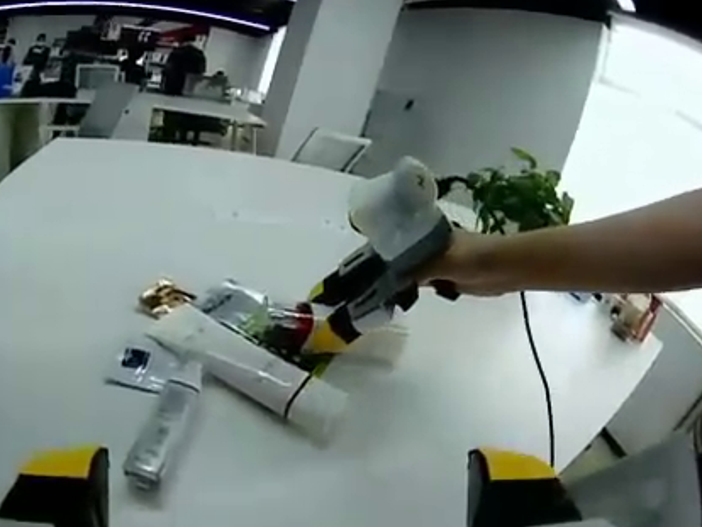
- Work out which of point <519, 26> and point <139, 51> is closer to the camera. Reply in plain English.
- Point <519, 26> and point <139, 51> differ in depth, and the closer of them is point <519, 26>.
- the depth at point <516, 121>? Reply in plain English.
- From the viewpoint of this photo, point <516, 121> is 2.55 m away.
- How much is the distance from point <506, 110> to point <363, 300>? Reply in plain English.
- Between point <506, 110> and point <363, 300>, the distance is 2.96 m.
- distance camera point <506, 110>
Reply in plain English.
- The range from the camera to point <506, 110> is 2.62 m.
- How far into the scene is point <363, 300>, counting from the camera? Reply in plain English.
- Relative to the camera, point <363, 300> sits at a depth of 0.32 m.
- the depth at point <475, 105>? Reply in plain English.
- Along the camera's viewing axis, point <475, 105> is 2.85 m out.
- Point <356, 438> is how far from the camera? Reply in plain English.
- The estimated depth of point <356, 438> from the camera is 0.28 m.
